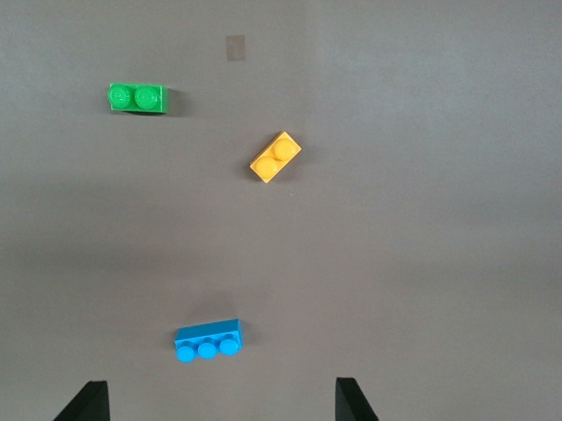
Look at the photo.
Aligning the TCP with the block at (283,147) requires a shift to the right.
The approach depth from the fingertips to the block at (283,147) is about 32.8 centimeters.
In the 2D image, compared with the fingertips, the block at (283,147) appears higher.
